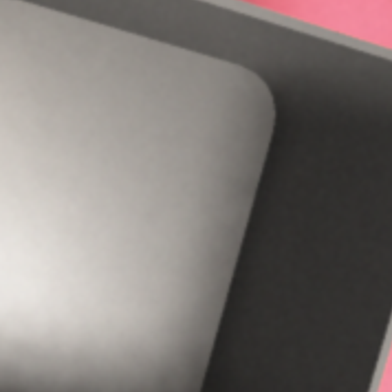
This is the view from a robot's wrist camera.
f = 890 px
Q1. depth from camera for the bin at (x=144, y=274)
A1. The bin at (x=144, y=274) sits about 26.7 centimetres away.

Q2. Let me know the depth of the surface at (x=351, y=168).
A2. Close to 23.1 centimetres.

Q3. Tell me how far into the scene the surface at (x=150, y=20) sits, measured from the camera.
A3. Estimated at 22.2 centimetres.

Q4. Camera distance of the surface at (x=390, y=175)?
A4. Estimated at 21.5 centimetres.

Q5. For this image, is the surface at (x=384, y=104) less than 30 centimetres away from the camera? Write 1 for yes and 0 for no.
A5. 1

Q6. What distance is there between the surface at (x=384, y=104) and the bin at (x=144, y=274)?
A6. Just about 8.9 centimetres.

